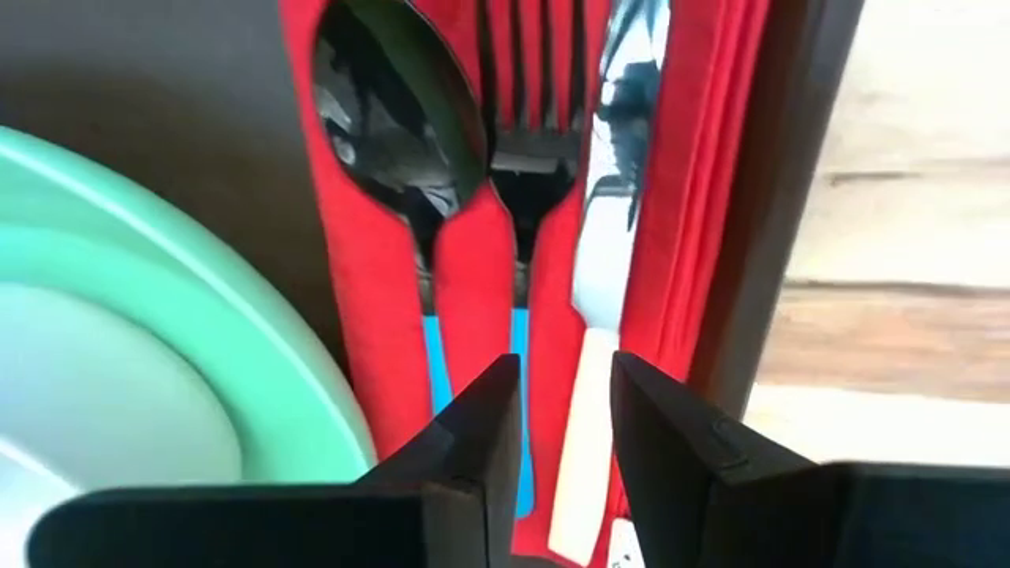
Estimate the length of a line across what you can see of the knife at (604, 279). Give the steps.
Actual span ~ 1.5 cm
Endpoints: (574, 275), (626, 282)
Span in pixels = sqrt((626 - 574)**2 + (282 - 275)**2) = 52 px
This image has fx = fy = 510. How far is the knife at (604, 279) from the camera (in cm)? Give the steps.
Distance = focal length * actual span / span in pixels = 510 * 1.5 / 52 = 14.7 cm
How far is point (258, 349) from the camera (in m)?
0.192
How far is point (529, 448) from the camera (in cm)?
19.0
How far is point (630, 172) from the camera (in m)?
0.132
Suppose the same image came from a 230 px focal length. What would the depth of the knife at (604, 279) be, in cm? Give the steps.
Distance = focal length * actual span / span in pixels = 230 * 1.5 / 52 = 6.6 cm
